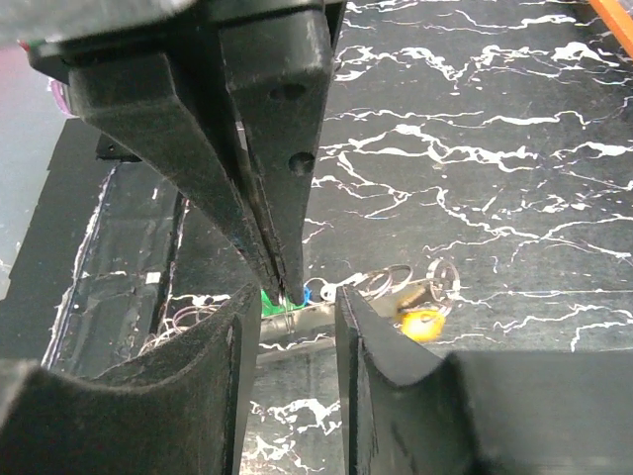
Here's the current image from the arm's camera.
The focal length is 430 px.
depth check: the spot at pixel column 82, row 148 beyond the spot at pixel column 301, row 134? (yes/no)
Yes
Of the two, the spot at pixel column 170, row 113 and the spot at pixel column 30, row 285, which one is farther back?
The spot at pixel column 30, row 285
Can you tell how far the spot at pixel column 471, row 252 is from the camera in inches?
12.1 in
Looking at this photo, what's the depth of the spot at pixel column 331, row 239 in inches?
12.6 in
